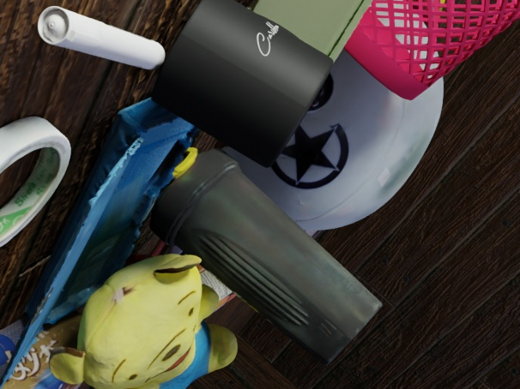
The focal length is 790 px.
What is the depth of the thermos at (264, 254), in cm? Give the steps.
Opposite edges: (175, 179), (347, 344)
Real span across the line of sight ≈ 20.4 cm
Span in the image = √((347 − 175)² + (344 − 179)²) = 238 px
Distance from the camera = focal length × real span / span in the image = 790 × 20.4 / 238 = 67.7 cm
